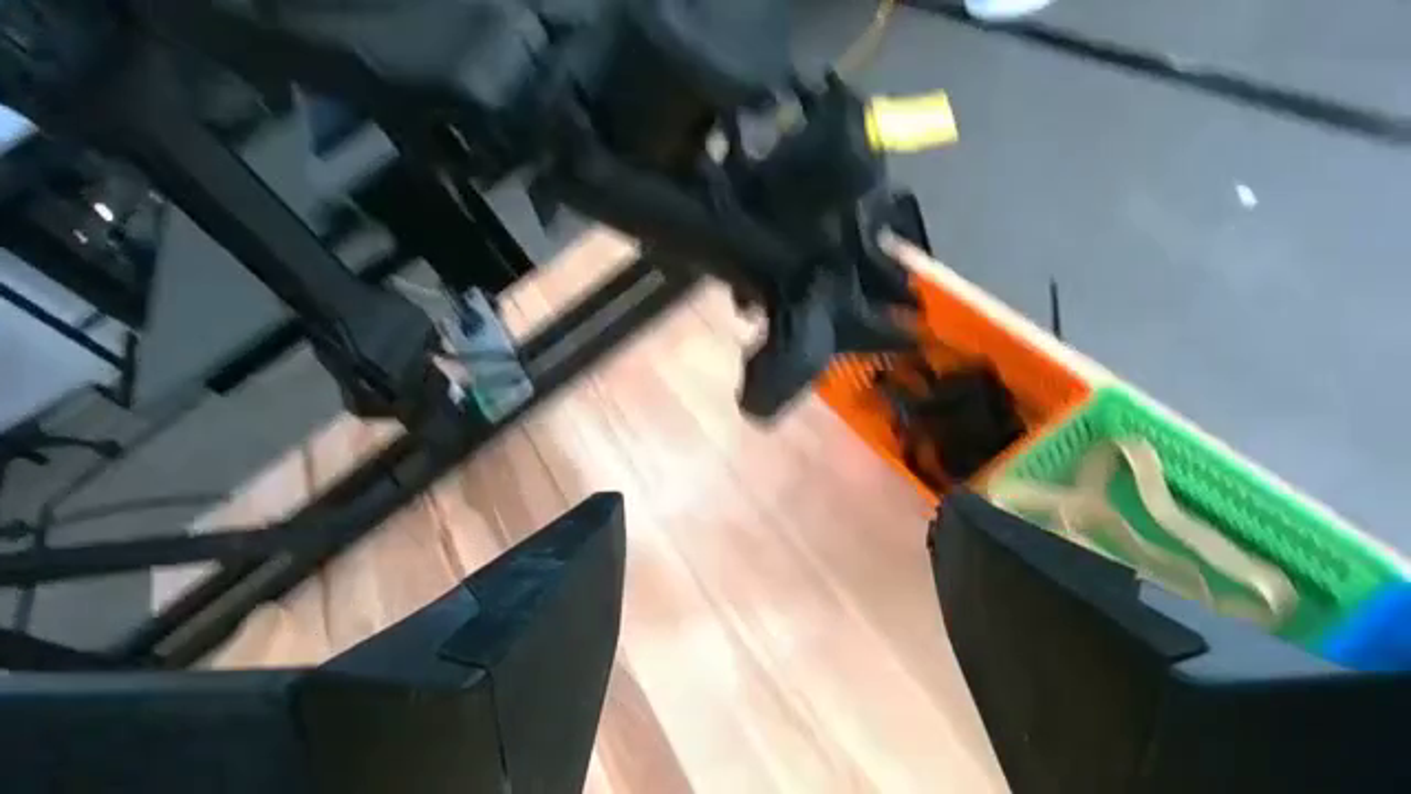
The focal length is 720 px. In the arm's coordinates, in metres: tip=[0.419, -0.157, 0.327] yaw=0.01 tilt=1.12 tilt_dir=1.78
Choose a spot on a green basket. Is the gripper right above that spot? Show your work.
Green basket: pixel (1334, 565)
Going straight down, the gripper lands: below the image
Error right in the image ≈ 0.173 m
Error up in the image ≈ 0.099 m
Image right, in the arm's axes = (cos(yaw), sin(yaw)) = (cos(0.01), sin(0.01)) = (1.000, 0.010)
Image up, in the arm's axes = (-sin(yaw), cos(yaw)) = (-0.010, 1.000)
Move = error right × image right + error up × image up = 0.173 × (1.000, 0.010) + 0.099 × (-0.010, 1.000) = (0.172, 0.101) m
New position = tip + move = (0.419, -0.157) + (0.172, 0.101) = (0.591, -0.056) m
Distance to move = √(0.172² + 0.101²) = 0.199 m
Lined up (within 0.02 m)? 0.199 ≥ 0.02, so no
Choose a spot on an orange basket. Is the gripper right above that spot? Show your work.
Orange basket: pixel (1050, 389)
Going straight down, the gripper lands: below the image
Error right in the image ≈ 0.086 m
Error up in the image ≈ 0.228 m
Image right, in the arm's axes = (cos(yaw), sin(yaw)) = (cos(0.01), sin(0.01)) = (1.000, 0.010)
Image up, in the arm's axes = (-sin(yaw), cos(yaw)) = (-0.010, 1.000)
Move = error right × image right + error up × image up = 0.086 × (1.000, 0.010) + 0.228 × (-0.010, 1.000) = (0.084, 0.229) m
New position = tip + move = (0.419, -0.157) + (0.084, 0.229) = (0.503, 0.072) m
Distance to move = √(0.084² + 0.229²) = 0.244 m
Lined up (within 0.02 m)? 0.244 ≥ 0.02, so no
